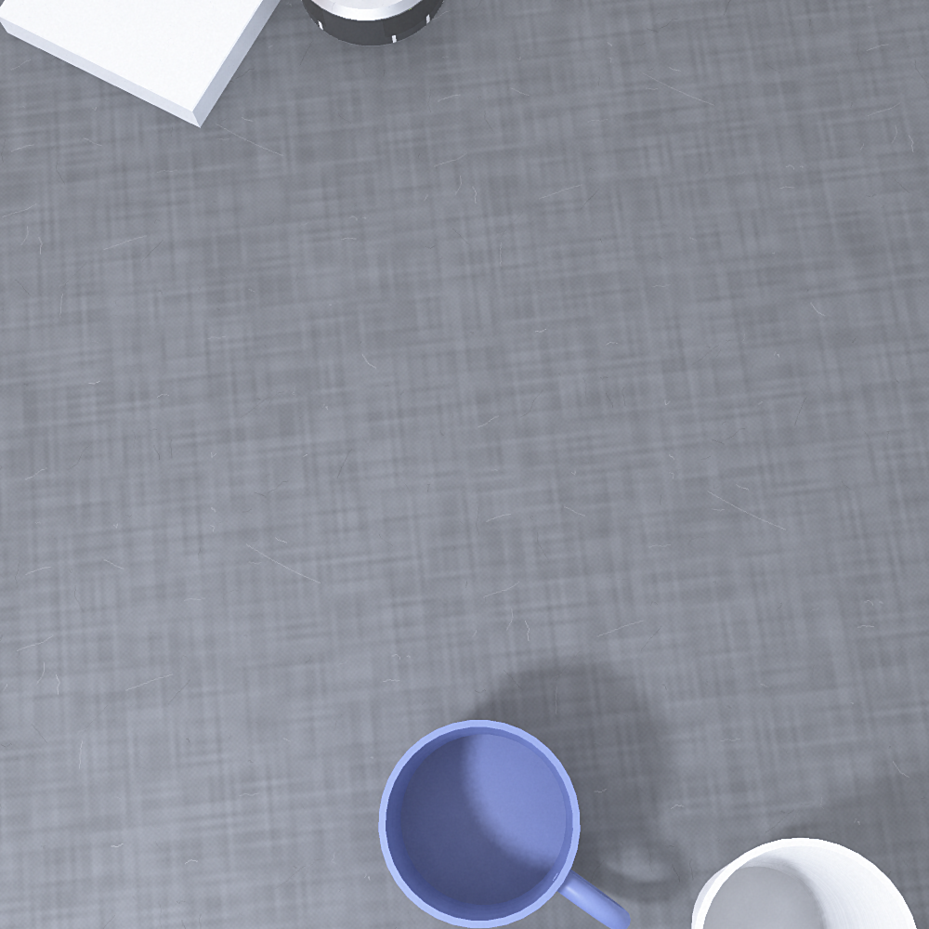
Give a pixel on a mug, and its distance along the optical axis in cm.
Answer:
[485,828], 66.4 cm

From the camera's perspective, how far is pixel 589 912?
1.928ft

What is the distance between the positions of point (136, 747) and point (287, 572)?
0.114 m

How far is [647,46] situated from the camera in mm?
762

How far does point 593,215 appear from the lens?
0.740 meters

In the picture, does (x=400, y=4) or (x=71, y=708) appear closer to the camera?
(x=71, y=708)

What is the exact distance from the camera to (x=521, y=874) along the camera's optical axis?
65.8cm

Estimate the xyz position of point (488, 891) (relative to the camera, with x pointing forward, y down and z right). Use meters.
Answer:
(0.657, 0.205, 0.011)

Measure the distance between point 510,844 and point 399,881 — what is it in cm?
9.5

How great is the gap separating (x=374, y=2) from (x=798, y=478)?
0.339 metres

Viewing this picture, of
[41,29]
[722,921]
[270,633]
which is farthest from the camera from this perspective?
[41,29]

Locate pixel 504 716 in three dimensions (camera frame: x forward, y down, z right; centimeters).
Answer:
(68.0, 12.5, 2.0)

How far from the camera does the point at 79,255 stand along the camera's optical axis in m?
0.745

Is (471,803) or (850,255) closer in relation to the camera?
(471,803)

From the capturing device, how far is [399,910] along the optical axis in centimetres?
66.0

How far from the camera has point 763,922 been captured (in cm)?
64.9

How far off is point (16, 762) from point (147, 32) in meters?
0.395

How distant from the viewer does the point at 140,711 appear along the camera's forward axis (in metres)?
0.686
